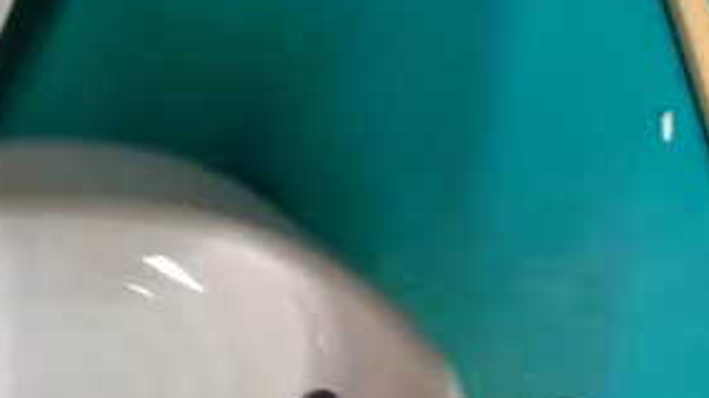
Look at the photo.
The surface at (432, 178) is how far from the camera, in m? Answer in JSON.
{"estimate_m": 0.157}
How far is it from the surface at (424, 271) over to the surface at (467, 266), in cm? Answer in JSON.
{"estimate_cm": 0.9}
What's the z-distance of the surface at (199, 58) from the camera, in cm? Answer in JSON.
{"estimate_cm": 14.9}
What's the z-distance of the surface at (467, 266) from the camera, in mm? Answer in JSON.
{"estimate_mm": 162}
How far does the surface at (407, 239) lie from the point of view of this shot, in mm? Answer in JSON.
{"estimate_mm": 160}
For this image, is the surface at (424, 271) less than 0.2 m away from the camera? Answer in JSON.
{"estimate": true}
